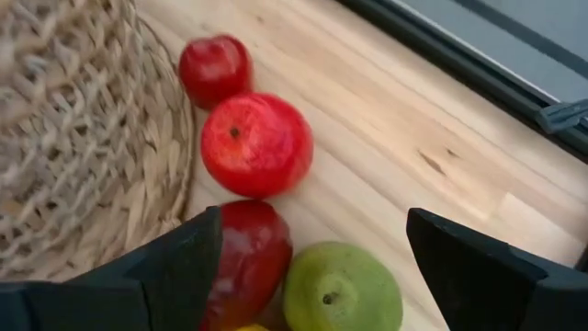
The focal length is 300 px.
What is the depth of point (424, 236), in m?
0.096
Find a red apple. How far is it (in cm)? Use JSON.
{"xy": [255, 143], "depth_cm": 19.1}
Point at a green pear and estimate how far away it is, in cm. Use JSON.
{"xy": [342, 290], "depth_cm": 15.9}
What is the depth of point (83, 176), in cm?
19.3
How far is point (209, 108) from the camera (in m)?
0.257
